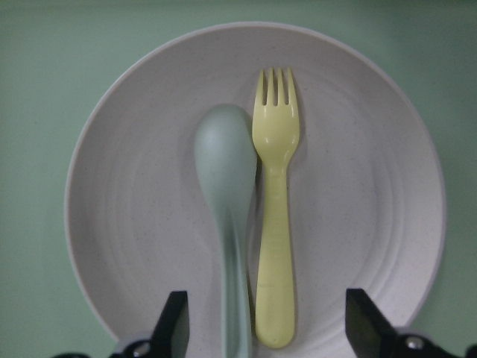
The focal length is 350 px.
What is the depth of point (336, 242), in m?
0.20
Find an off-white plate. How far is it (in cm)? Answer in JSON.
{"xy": [365, 193], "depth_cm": 20.3}
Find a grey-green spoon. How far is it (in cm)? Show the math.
Pixel: (227, 186)
Endpoints: (218, 105), (251, 340)
Size in the image = sqrt((251 - 218)^2 + (340 - 105)^2) = 237 px
Actual size: about 13.6 cm
Depth = focal length * actual size / size in the image = 350 * 13.6 / 237 = 20.1 cm
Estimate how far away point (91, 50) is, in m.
0.21
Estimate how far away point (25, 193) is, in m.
0.21
